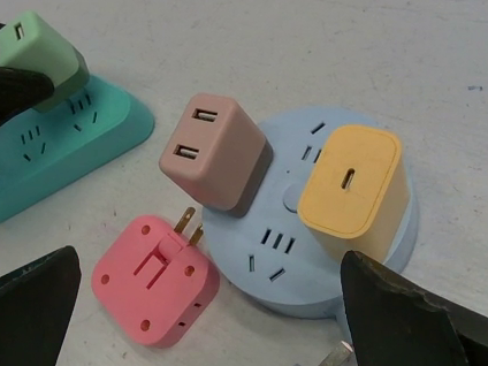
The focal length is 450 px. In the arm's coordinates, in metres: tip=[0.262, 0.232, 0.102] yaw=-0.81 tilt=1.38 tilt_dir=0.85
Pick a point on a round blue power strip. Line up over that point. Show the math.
Round blue power strip: pixel (266, 251)
Spot straight below the gripper: (268, 307)
Error right in the picture ≈ 0.001 m
Error up in the picture ≈ 0.024 m
Picture right, in the arm's axes = (cos(yaw), sin(yaw)) = (cos(-0.81), sin(-0.81)) = (0.689, -0.724)
Picture up, in the arm's axes = (-sin(yaw), cos(yaw)) = (0.724, 0.689)
Move = error right · picture right + error up · picture up = 0.001 · (0.689, -0.724) + 0.024 · (0.724, 0.689) = (0.018, 0.016) m
Goal = tip + move = (0.262, 0.232) + (0.018, 0.016) = (0.280, 0.248) m
Length of the move = √(0.018² + 0.016²) = 0.024 m
Already lined up (within 0.02 m)? 0.024 ≥ 0.02, so no
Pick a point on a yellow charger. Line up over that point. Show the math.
Yellow charger: pixel (353, 204)
Spot straight below the gripper: (268, 307)
Error right in the picture ≈ 0.047 m
Error up in the picture ≈ 0.019 m
Picture right, in the arm's axes = (cos(yaw), sin(yaw)) = (cos(-0.81), sin(-0.81)) = (0.689, -0.724)
Picture up, in the arm's axes = (-sin(yaw), cos(yaw)) = (0.724, 0.689)
Move = error right · picture right + error up · picture up = 0.047 · (0.689, -0.724) + 0.019 · (0.724, 0.689) = (0.046, -0.021) m
Goal = tip + move = (0.262, 0.232) + (0.046, -0.021) = (0.308, 0.211) m
Length of the move = √(0.046² + (-0.021)²) = 0.051 m
Already lined up (within 0.02 m)? 0.051 ≥ 0.02, so no
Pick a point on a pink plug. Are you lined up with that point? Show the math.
Pink plug: pixel (153, 280)
Spot straight below the gripper: (268, 307)
Error right in the picture ≈ -0.067 m
Error up in the picture ≈ 0.024 m
Picture right, in the arm's axes = (cos(yaw), sin(yaw)) = (cos(-0.81), sin(-0.81)) = (0.689, -0.724)
Picture up, in the arm's axes = (-sin(yaw), cos(yaw)) = (0.724, 0.689)
Move = error right · picture right + error up · picture up = -0.067 · (0.689, -0.724) + 0.024 · (0.724, 0.689) = (-0.029, 0.065) m
Goal = tip + move = (0.262, 0.232) + (-0.029, 0.065) = (0.233, 0.297) m
Length of the move = √((-0.029)² + 0.065²) = 0.071 m
Lined up (within 0.02 m)? 0.071 ≥ 0.02, so no
